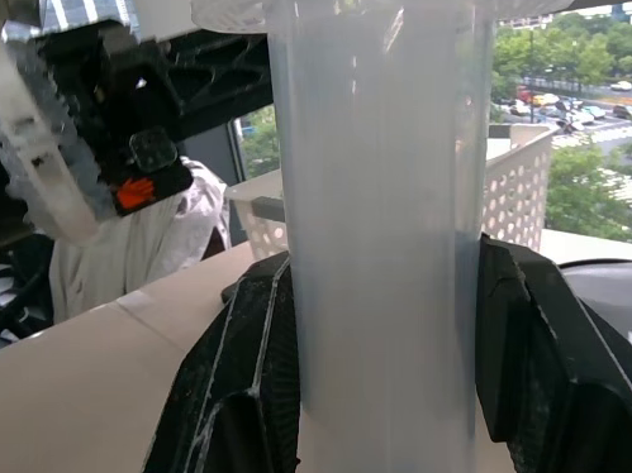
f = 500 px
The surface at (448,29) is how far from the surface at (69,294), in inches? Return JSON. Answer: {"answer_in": 38.2}
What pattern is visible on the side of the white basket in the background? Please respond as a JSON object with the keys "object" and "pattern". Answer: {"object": "white basket", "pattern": "rows of small holes"}
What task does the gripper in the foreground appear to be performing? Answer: The gripper appears to be grasping or holding a translucent cylindrical object between its black fingers.
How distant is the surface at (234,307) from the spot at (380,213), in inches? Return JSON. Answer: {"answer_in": 1.0}
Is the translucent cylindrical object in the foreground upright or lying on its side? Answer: The translucent cylindrical object is upright.
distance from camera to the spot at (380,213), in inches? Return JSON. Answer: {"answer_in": 2.9}
